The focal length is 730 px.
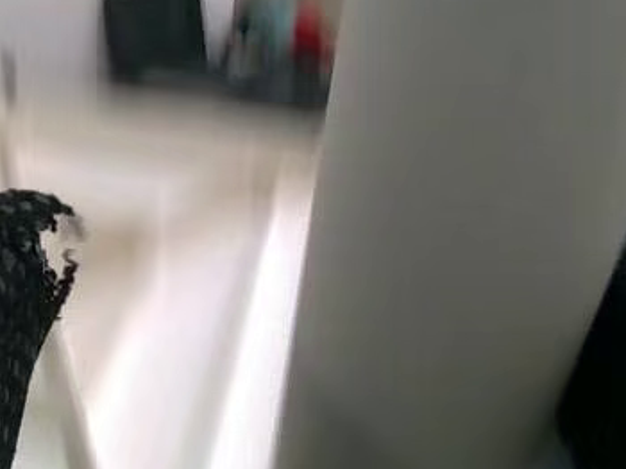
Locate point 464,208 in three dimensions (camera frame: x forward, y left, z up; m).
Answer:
(0.066, -0.013, 0.002)

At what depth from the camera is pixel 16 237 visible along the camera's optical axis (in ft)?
0.269

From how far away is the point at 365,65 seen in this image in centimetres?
6.8

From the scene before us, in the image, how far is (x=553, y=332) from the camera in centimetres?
7.2

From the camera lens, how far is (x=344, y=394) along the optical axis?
3.14 inches

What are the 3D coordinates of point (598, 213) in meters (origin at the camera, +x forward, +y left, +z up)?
(0.067, -0.025, 0.002)

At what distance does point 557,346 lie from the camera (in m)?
0.073

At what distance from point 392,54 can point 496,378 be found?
1.28 inches

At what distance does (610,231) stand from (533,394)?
18mm

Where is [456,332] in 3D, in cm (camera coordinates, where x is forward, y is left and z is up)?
(7.1, -1.3, -0.9)

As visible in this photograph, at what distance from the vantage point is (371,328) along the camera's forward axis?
0.074 meters

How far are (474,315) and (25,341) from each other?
0.049 m

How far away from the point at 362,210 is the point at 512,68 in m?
0.019

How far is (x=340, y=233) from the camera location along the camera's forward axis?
0.244ft

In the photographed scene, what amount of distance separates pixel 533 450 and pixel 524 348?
0.017 meters

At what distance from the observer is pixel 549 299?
70mm

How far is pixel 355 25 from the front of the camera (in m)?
0.069
